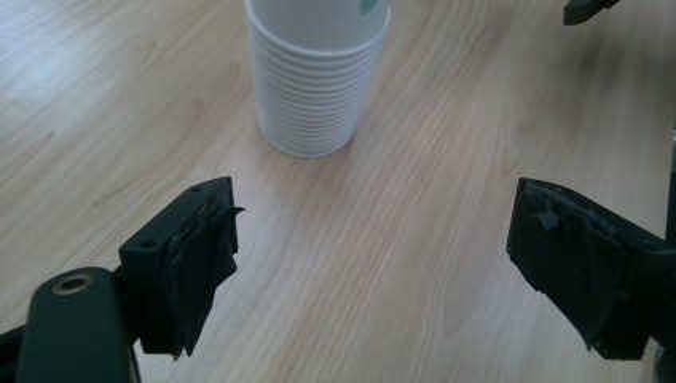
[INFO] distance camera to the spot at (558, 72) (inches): 12.5
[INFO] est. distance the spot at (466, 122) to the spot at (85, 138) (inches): 10.8
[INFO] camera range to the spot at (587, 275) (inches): 2.9
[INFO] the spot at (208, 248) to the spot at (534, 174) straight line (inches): 10.2
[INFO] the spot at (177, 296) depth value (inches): 2.7
